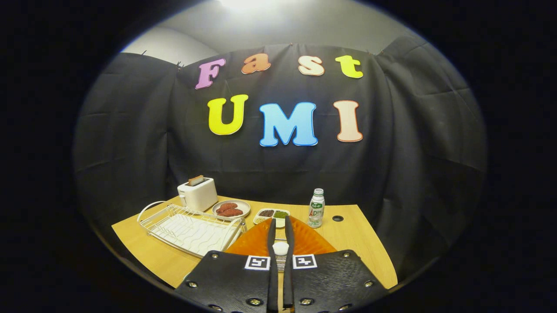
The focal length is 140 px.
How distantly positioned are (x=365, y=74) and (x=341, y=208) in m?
1.024

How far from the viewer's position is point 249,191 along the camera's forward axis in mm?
912

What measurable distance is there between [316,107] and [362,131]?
0.331 metres

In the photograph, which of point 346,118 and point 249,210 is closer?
point 249,210

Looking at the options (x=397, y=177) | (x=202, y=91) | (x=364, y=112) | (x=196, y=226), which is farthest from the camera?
(x=202, y=91)

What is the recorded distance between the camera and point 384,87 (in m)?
0.642

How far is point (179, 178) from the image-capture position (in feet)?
3.119

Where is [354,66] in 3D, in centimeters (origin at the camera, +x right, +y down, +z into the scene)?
(51.8, -78.3, 68.8)

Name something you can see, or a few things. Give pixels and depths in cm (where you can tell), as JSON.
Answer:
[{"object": "emptied dish rack", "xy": [191, 228], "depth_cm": 45.3}, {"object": "pale wall", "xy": [278, 26]}, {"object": "wooden worktop", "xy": [361, 248], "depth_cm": 35.1}, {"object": "orange plate", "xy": [304, 241]}]

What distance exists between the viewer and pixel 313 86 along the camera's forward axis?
2.511ft

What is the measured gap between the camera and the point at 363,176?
31.31 inches

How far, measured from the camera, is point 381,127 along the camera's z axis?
0.712 m

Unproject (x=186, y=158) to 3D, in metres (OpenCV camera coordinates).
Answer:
(-0.731, -0.033, 0.920)

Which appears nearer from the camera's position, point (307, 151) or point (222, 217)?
point (222, 217)

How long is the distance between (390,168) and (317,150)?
50.8cm

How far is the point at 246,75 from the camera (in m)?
0.793

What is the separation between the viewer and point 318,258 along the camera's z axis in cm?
6.3

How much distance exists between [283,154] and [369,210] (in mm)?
750
